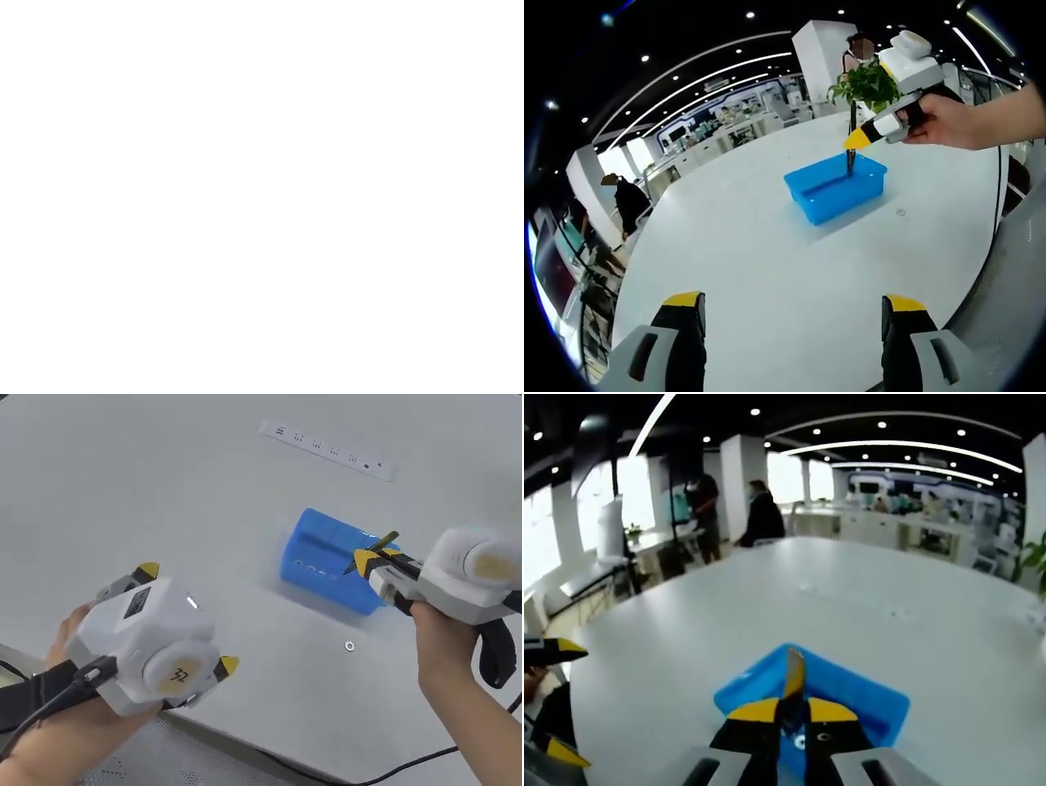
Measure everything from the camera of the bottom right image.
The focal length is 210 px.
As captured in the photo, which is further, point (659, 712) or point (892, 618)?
point (892, 618)

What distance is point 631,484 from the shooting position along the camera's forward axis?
279.5cm

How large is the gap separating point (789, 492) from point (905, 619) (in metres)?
5.338

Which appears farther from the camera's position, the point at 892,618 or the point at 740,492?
the point at 740,492

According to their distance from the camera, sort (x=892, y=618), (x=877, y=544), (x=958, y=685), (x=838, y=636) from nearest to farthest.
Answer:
(x=958, y=685)
(x=838, y=636)
(x=892, y=618)
(x=877, y=544)

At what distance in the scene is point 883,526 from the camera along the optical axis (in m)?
2.211

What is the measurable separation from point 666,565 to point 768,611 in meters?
2.420

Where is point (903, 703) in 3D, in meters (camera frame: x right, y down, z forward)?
(0.120, 0.115, 0.164)

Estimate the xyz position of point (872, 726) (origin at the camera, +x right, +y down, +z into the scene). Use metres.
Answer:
(0.100, 0.156, 0.185)

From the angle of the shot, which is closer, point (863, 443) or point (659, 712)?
point (659, 712)

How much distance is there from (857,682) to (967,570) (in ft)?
2.617

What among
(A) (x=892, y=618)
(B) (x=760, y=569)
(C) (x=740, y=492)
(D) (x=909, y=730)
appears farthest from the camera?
(C) (x=740, y=492)

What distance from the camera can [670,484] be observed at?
4.387ft

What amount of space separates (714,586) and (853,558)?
1.636 feet

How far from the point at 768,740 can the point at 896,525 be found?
8.413 ft

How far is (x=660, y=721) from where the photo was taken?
0.198 m

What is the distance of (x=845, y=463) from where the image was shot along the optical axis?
5.024 meters

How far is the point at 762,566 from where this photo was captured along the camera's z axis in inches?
28.22

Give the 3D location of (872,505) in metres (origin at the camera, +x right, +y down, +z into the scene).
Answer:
(2.207, -2.160, 4.628)

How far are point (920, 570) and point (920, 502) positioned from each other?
468.4 centimetres

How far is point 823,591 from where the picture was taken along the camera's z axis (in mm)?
515

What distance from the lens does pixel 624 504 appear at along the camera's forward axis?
2.835 metres

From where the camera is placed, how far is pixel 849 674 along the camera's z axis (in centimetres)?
20.8
